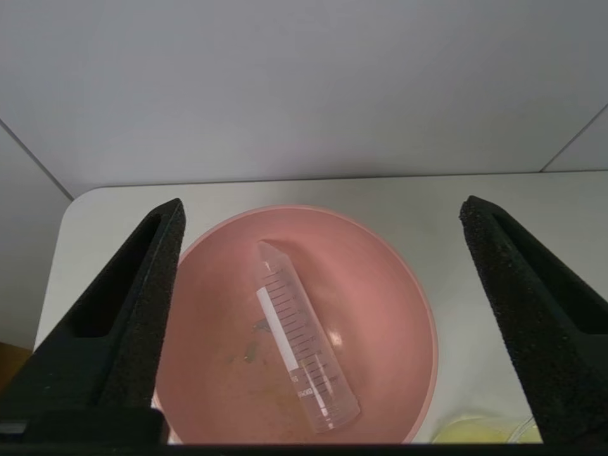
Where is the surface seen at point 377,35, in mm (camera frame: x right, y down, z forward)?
(38, -101, 215)

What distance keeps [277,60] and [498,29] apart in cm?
11.9

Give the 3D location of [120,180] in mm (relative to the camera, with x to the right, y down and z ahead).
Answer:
(-146, -37, 318)

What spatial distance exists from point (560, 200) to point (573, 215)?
1.6 centimetres

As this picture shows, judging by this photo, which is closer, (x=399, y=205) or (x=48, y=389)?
(x=48, y=389)

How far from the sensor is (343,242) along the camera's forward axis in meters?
0.255

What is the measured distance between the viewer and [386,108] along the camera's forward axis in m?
0.268

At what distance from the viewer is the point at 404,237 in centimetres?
32.5

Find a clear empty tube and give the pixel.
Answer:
(301, 342)

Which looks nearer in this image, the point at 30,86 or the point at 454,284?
the point at 30,86

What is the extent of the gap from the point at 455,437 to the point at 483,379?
46 millimetres

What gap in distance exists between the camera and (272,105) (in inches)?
10.10

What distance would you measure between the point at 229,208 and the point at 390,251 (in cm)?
14.7

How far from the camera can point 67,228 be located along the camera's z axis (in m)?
0.313

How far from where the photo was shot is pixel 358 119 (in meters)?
0.276

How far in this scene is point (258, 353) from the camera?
272mm

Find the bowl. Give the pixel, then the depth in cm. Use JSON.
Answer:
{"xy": [396, 285], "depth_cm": 23.8}

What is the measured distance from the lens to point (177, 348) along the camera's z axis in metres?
0.232

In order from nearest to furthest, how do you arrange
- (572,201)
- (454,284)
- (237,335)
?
(237,335)
(454,284)
(572,201)
